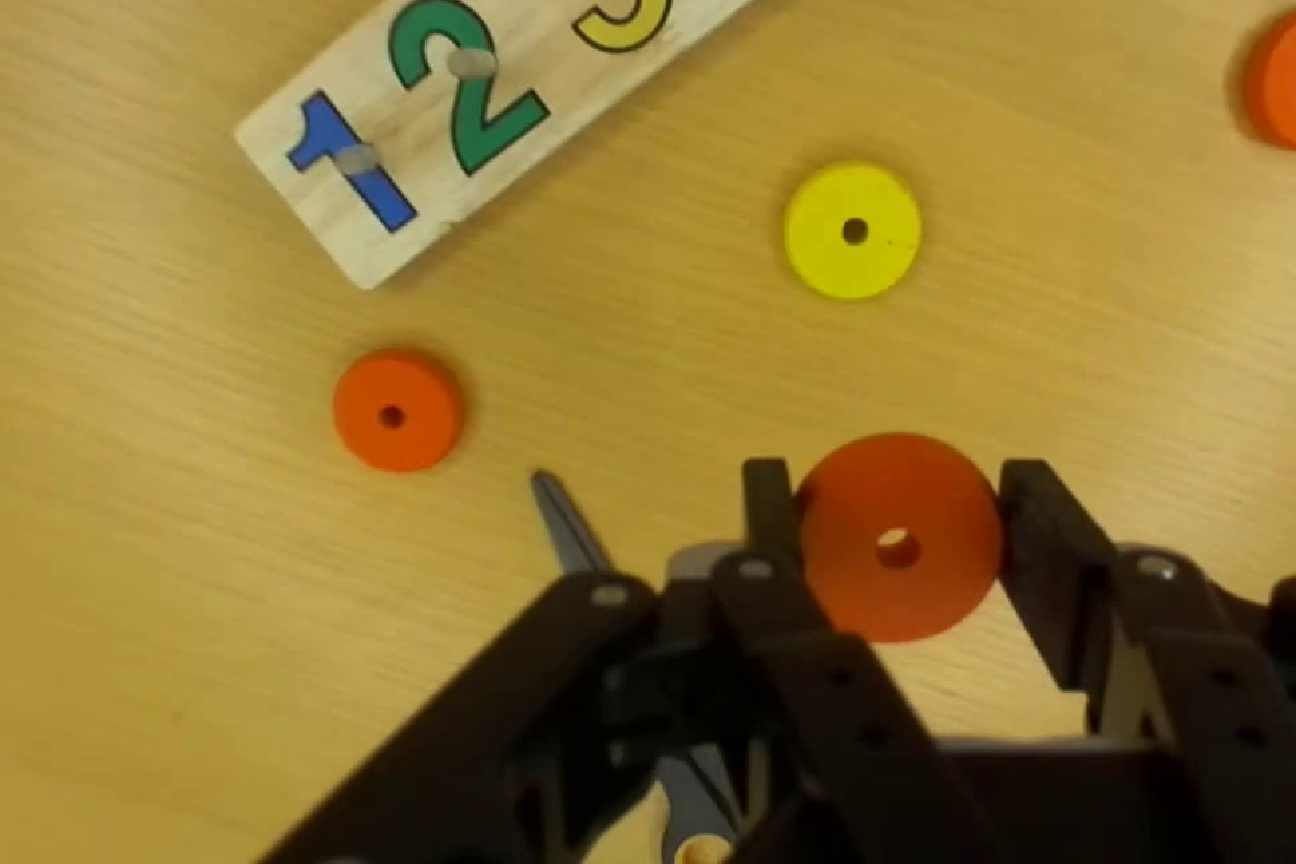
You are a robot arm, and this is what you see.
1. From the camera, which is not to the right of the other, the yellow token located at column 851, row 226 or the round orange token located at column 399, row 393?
the round orange token
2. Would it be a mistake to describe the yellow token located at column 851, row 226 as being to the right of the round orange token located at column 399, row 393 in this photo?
no
